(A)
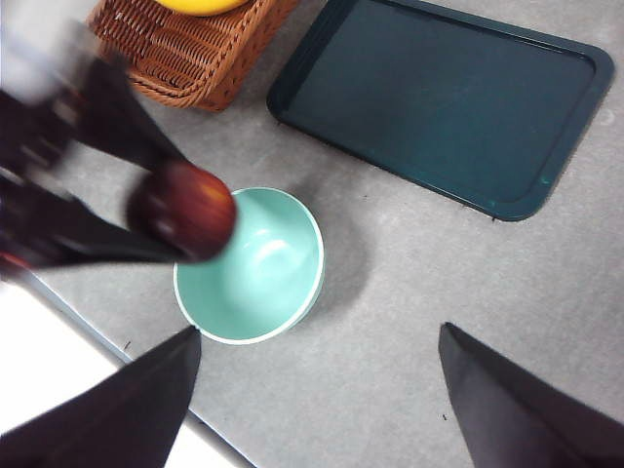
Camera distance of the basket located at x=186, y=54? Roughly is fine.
19 inches
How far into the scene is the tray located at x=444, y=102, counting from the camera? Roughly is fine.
15 inches
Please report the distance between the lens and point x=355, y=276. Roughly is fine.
14 inches
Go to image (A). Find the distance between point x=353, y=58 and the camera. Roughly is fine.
17 inches
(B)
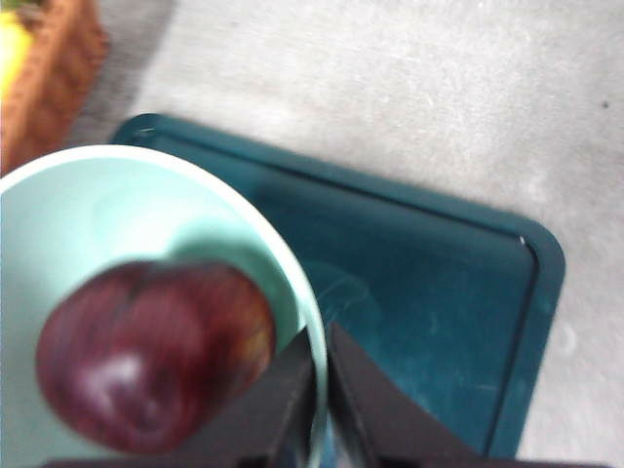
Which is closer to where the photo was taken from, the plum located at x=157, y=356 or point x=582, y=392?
The plum located at x=157, y=356
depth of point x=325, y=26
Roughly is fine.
11 inches
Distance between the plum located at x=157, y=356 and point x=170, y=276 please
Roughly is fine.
1 inch
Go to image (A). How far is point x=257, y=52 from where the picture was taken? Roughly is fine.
18 inches
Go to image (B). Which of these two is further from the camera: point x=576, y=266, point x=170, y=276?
Point x=576, y=266
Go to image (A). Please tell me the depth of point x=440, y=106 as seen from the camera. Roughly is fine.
15 inches
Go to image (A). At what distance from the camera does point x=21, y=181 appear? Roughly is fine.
7 inches
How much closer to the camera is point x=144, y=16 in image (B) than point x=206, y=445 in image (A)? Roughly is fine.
2 inches
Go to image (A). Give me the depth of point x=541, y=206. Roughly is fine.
13 inches
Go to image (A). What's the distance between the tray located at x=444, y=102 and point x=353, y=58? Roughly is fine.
4 inches
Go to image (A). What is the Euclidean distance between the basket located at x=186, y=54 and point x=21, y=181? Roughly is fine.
14 inches
